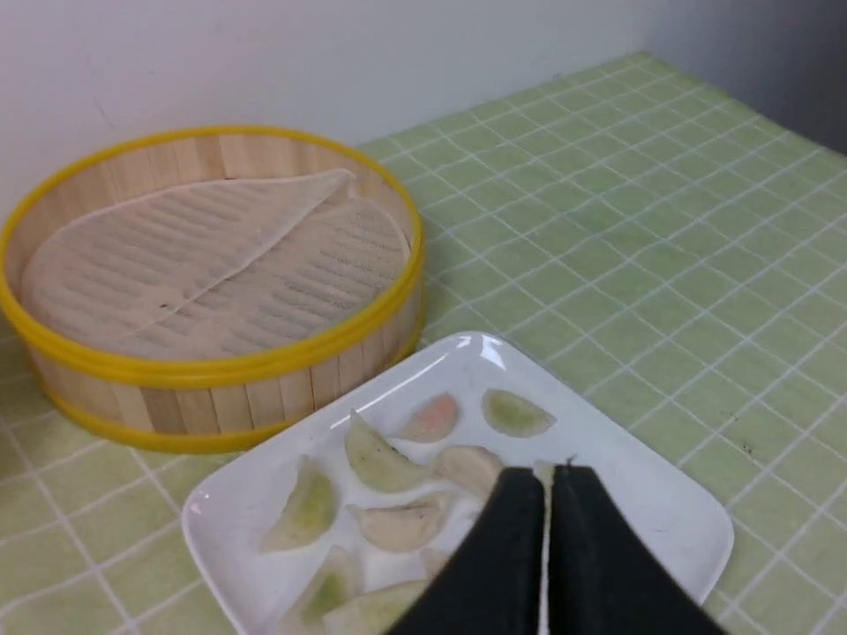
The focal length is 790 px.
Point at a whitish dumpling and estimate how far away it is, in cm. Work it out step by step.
Position in the image: (386, 470)
Endpoints: (346, 436), (410, 488)
Span in the image = √((410 − 346)² + (488 − 436)²) = 82 px
Actual span ≈ 4.8 cm
Depth = focal length × actual span ÷ span in the image = 790 × 4.8 ÷ 82 = 46.2 cm
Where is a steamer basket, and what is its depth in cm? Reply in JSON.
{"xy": [209, 402], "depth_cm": 45.1}
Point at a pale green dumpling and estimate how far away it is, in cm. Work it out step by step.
Position in the image: (307, 514)
Endpoints: (285, 504), (330, 526)
Span in the image = √((330 − 285)² + (526 − 504)²) = 50 px
Actual span ≈ 2.8 cm
Depth = focal length × actual span ÷ span in the image = 790 × 2.8 ÷ 50 = 44.2 cm
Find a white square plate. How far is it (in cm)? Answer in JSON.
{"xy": [676, 517], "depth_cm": 46.9}
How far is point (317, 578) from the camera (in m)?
0.405
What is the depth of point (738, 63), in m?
1.139
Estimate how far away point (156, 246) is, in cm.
57.0
